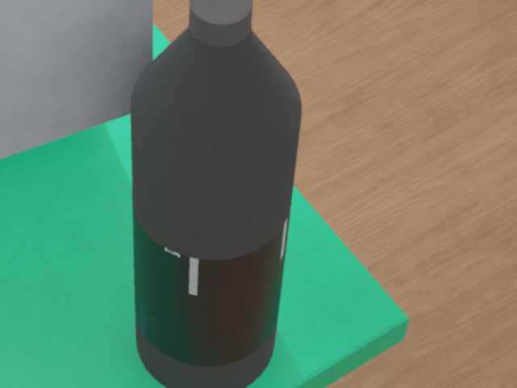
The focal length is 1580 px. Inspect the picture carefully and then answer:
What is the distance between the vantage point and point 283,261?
2.969 ft

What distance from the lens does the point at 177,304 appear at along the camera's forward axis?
89.2 centimetres

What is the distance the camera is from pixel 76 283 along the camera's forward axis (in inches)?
40.08

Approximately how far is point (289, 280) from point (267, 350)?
7.1cm

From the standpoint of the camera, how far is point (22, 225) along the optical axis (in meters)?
1.042

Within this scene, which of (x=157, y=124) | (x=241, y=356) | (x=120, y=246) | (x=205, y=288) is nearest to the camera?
(x=157, y=124)

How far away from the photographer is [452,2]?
2.261m

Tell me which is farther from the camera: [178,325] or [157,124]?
[178,325]

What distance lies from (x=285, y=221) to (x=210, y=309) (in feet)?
0.227

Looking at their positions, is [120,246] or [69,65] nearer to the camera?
[69,65]

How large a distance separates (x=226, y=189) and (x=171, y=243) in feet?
0.210

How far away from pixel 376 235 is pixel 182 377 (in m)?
1.080

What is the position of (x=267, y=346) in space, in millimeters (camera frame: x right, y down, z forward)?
(6, 93, 965)

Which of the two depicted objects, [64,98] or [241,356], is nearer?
[64,98]

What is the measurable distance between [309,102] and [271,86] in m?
1.361

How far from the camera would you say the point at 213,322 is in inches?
35.45

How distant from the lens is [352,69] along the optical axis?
2.178 meters

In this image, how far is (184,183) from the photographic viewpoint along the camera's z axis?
31.36 inches

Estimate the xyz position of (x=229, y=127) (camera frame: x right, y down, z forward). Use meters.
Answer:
(-0.014, -0.033, 0.775)

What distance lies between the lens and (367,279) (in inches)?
40.59

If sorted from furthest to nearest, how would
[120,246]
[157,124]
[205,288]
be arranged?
[120,246], [205,288], [157,124]

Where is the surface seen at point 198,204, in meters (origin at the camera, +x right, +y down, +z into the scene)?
(-0.031, 0.005, 0.807)

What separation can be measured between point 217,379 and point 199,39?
0.904 feet
